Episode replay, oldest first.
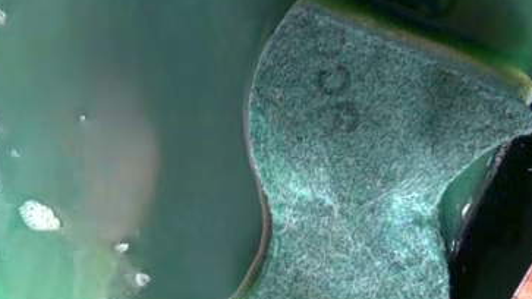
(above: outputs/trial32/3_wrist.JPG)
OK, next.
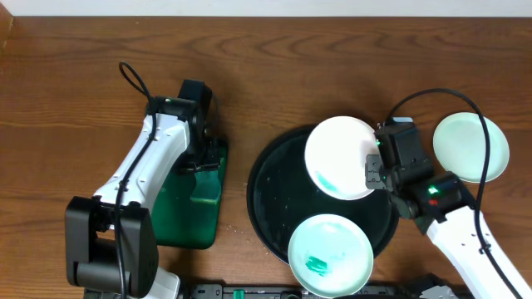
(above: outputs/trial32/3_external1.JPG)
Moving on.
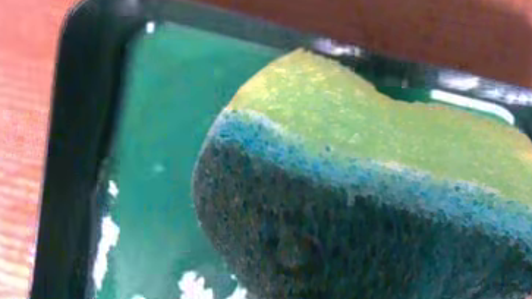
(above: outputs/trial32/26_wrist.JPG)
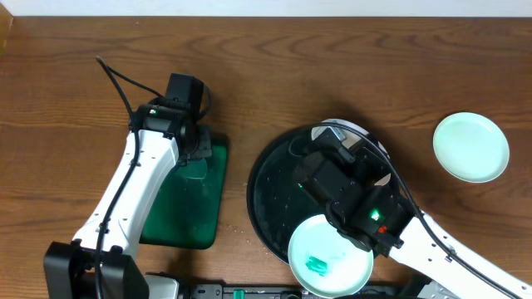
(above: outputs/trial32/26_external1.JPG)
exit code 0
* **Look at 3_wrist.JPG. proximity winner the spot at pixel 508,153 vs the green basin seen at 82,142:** The spot at pixel 508,153.
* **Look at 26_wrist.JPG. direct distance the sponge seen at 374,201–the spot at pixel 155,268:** 18.8 centimeters.
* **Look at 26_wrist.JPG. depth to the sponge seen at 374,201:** 6.2 centimeters.
